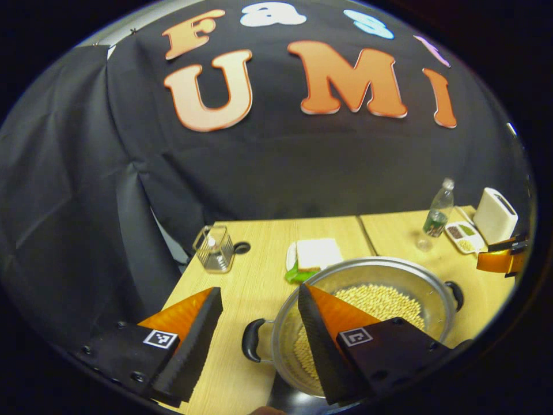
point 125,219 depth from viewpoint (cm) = 53.9
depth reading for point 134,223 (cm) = 57.3
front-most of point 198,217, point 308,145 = point 308,145
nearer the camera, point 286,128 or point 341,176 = point 286,128
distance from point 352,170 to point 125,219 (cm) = 85.4
